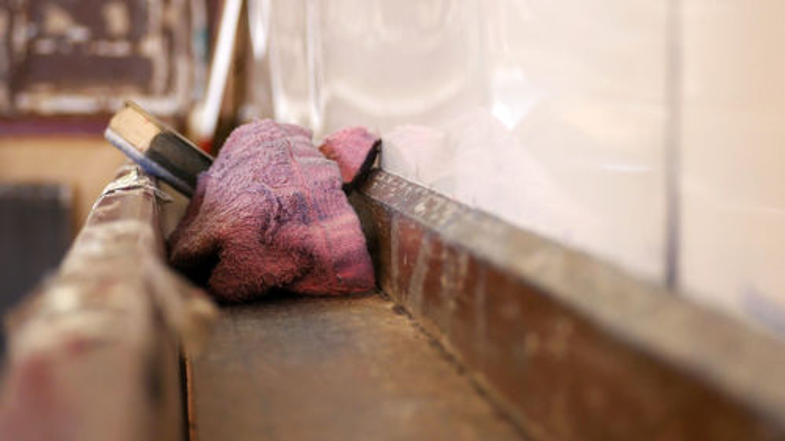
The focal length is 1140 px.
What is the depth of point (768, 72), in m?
0.529
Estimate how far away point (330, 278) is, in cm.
73.3
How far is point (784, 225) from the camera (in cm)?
53.7
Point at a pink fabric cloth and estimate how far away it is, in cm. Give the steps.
Position in the image: (272, 220)
Edges: (195, 193), (369, 256)
Apparent span = sqrt((369 - 195)^2 + (256 - 193)^2) = 185 px
Real span ≈ 12.0 cm
Distance = focal length * real span / apparent span = 1140 * 12.0 / 185 = 73.9 cm
